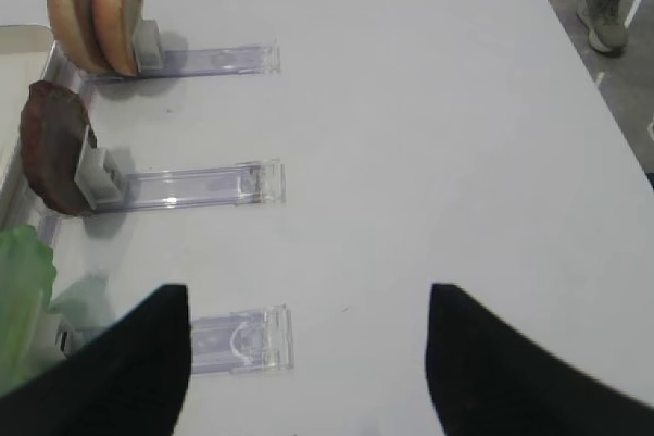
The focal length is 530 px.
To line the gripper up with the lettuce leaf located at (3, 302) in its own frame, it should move 15 cm left and 8 cm down.
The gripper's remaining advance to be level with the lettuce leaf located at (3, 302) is 13 cm.
